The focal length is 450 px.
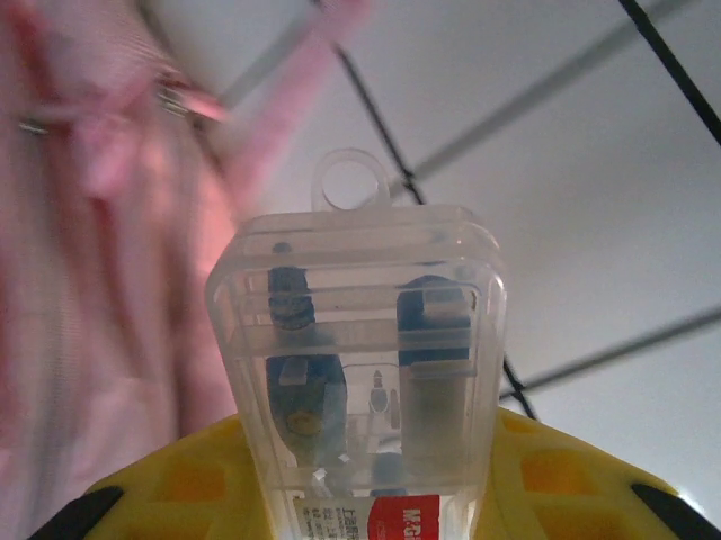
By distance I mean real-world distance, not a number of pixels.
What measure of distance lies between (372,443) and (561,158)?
14.4cm

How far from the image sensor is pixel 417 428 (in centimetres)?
6.5

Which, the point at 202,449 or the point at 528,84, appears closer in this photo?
the point at 202,449

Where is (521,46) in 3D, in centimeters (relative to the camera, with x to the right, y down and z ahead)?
(6.3, -8.9, 17.3)

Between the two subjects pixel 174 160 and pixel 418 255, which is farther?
pixel 174 160

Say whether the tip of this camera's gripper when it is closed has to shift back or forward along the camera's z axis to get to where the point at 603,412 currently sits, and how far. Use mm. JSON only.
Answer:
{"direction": "forward", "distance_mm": 71}

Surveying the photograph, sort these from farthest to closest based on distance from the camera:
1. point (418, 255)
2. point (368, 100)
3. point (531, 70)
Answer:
point (368, 100), point (531, 70), point (418, 255)

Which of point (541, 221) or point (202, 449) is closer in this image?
point (202, 449)

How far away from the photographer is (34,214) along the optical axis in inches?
7.85

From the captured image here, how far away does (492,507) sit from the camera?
5.8cm

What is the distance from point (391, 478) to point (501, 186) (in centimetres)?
13.9

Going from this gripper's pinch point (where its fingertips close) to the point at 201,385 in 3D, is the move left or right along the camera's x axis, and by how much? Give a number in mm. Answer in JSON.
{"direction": "left", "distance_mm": 78}

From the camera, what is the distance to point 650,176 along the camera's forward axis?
0.505 ft

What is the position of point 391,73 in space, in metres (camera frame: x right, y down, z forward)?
(0.014, -0.091, 0.200)

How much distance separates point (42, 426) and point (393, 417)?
175 millimetres

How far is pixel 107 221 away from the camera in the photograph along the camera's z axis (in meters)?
0.209

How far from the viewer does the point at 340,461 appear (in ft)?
0.220

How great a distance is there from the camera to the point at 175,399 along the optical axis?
0.203 metres

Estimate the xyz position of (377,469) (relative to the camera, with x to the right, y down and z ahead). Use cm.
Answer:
(0.3, 3.0, 6.8)

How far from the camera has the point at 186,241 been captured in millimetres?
219

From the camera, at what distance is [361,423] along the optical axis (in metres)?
0.065

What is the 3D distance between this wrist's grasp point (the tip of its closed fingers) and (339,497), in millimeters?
24

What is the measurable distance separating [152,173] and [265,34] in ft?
0.312

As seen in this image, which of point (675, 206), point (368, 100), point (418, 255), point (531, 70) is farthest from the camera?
point (368, 100)

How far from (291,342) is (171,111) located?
218 millimetres

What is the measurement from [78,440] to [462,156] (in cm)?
19.6

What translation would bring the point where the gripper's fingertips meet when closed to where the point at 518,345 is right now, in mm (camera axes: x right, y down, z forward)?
(61, -6, 85)
